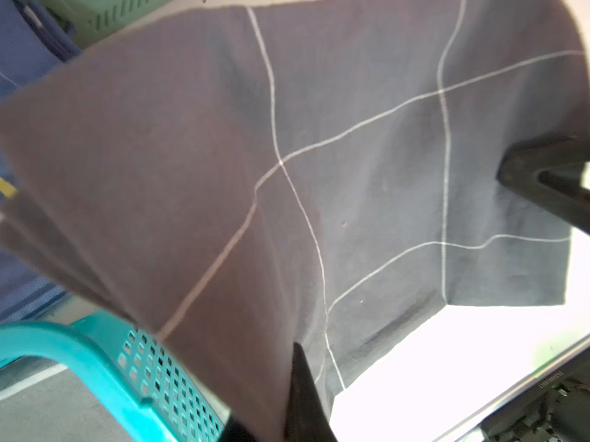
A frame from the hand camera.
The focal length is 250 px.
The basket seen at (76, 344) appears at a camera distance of nine centimetres.
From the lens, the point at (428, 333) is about twenty-seven centimetres away.
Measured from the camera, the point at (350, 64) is ten centimetres away.
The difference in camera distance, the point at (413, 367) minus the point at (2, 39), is seventeen centimetres.
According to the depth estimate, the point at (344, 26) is nine centimetres from the camera.
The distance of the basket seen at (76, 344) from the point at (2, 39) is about fourteen centimetres.
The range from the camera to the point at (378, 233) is fifteen centimetres.
